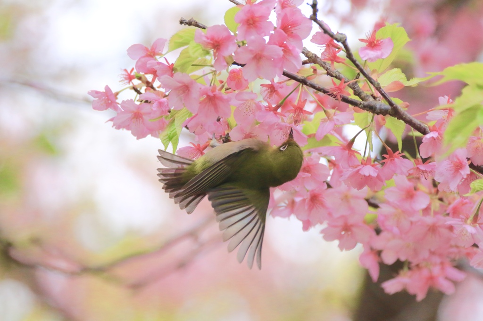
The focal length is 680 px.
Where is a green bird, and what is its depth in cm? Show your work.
Position in the image: (233, 186)
Edge pixels: (163, 187), (298, 173)
Span in the image = √((298 − 163)² + (187 − 173)²) = 136 px
Physical span ≈ 9.7 cm
Depth = focal length × physical span ÷ span in the image = 680 × 9.7 ÷ 136 = 48.5 cm
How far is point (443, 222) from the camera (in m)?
0.506
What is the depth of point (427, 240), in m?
0.521
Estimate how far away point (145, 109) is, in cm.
47.5
